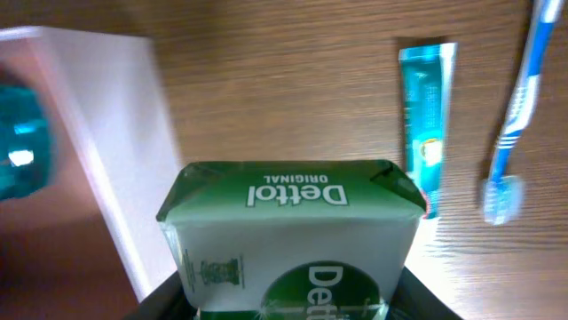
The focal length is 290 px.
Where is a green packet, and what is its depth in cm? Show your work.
Pixel: (288, 232)
Endpoints: (167, 240), (412, 240)
Size in pixels = 412 - 167 = 245 px
True size ≈ 5.0 cm
Distance from the camera = focal length × true size / size in pixels = 290 × 5.0 / 245 = 5.9 cm
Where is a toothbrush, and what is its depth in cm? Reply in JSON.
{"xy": [503, 189], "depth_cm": 21.3}
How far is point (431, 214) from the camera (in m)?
0.21
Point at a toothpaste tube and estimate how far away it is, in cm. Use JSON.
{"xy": [427, 61], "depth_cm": 18.9}
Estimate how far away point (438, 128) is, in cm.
19.6
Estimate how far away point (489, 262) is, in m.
0.25
